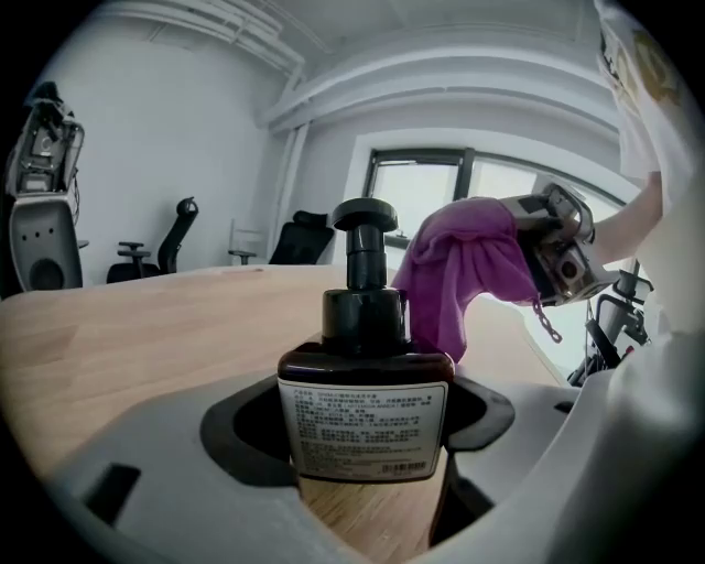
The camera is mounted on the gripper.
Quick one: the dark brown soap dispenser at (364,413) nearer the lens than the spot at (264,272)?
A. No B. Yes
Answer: B
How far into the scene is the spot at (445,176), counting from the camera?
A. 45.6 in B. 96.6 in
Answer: A
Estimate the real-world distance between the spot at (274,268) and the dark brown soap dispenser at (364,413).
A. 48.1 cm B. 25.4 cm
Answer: A
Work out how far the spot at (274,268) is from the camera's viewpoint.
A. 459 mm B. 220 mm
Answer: A
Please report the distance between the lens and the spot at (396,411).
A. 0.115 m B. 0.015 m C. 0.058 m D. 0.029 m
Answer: C
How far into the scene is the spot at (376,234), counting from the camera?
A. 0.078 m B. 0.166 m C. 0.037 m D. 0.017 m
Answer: A
